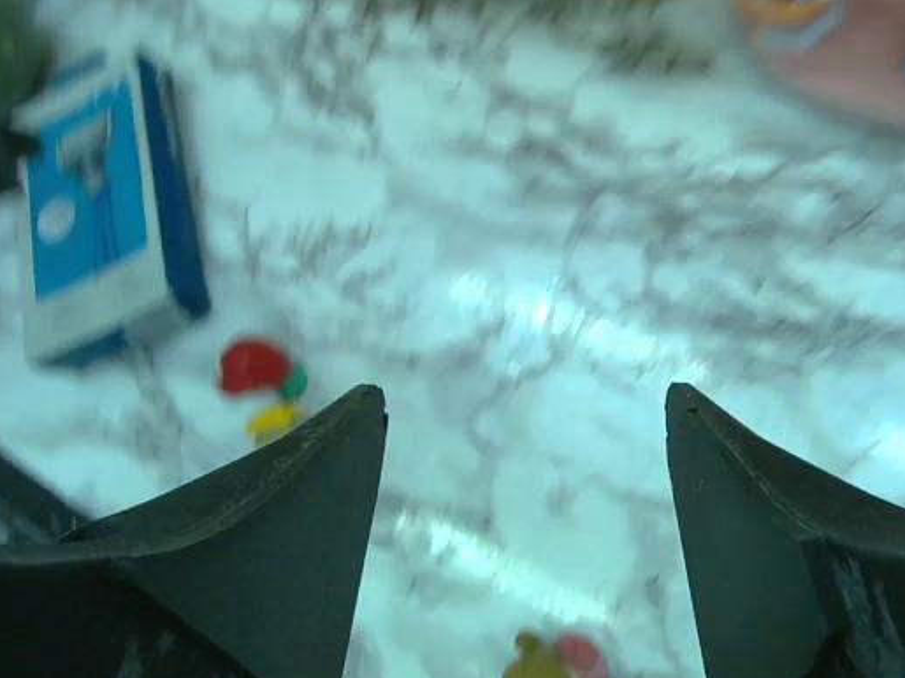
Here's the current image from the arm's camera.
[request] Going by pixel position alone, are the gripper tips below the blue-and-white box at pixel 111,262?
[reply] Yes.
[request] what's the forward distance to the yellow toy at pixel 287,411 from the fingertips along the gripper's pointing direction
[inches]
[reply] Close to 4in.
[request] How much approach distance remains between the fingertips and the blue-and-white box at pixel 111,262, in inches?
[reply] Approximately 9in.
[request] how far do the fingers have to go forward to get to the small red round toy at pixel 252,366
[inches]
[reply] 5in from the fingertips.
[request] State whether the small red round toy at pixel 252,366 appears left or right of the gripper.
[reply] It's left for the small red round toy at pixel 252,366.
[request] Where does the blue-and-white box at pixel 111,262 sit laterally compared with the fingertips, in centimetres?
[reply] Roughly 27cm left.
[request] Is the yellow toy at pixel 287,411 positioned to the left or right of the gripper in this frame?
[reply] Pretty sure it's left.
